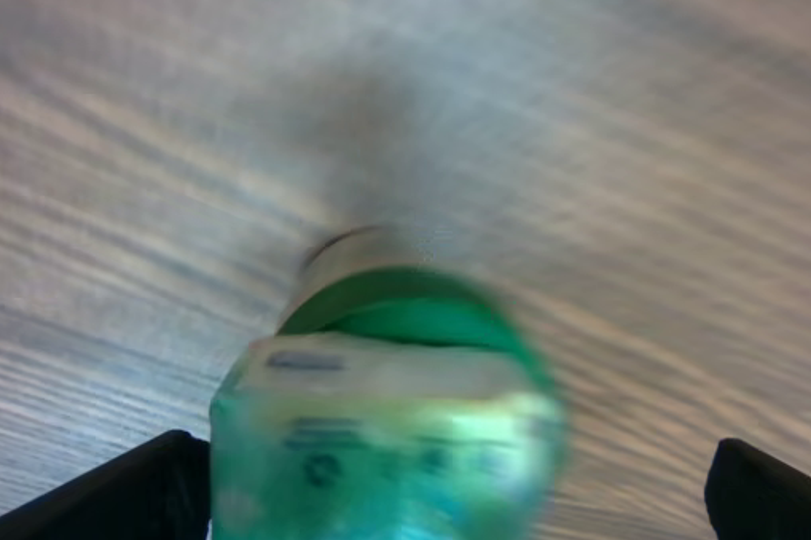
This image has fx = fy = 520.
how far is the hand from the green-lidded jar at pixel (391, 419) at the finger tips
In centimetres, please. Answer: 2.6 cm
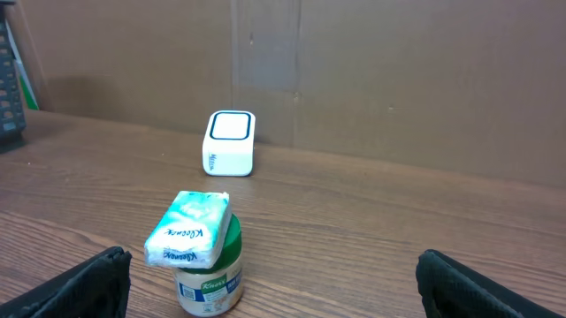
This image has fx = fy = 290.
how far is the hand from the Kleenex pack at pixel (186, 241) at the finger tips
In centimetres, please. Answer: 13.8 cm
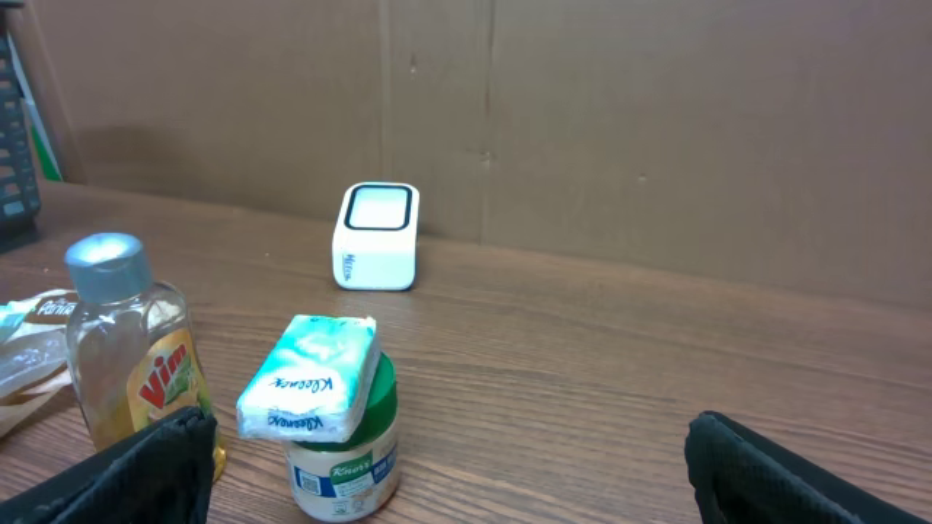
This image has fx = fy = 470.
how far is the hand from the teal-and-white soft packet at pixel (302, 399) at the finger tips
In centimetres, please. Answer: 14.0 cm
